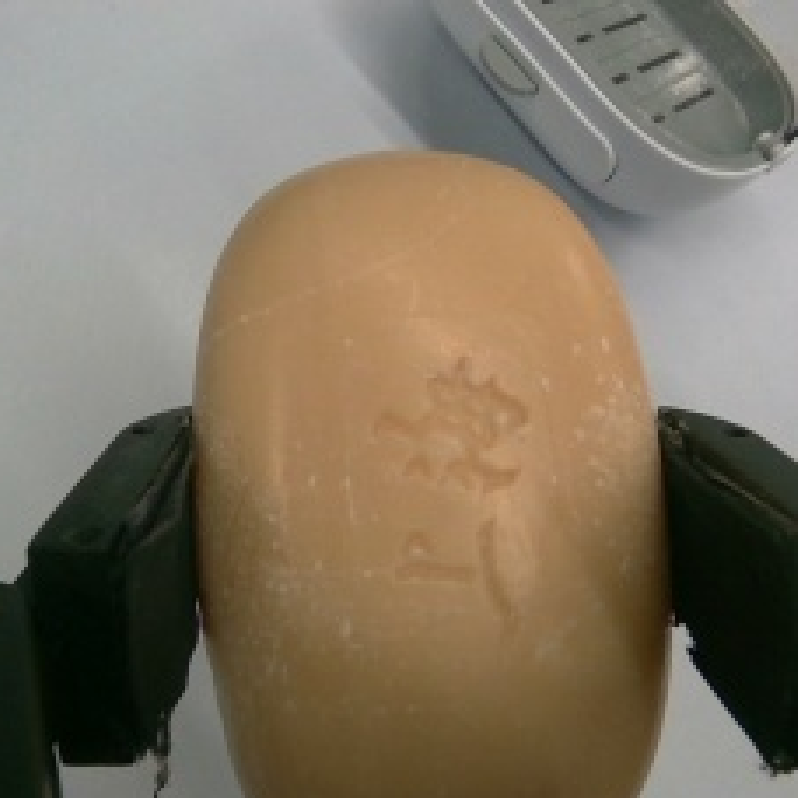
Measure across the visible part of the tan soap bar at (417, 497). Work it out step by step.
Actual span ≈ 5.2 cm
Opposite edges: (197, 497), (659, 497)
Apparent span = 659 - 197 = 462 px
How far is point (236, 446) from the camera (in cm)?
8.2
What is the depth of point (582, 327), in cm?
8.6
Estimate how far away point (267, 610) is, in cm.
7.8
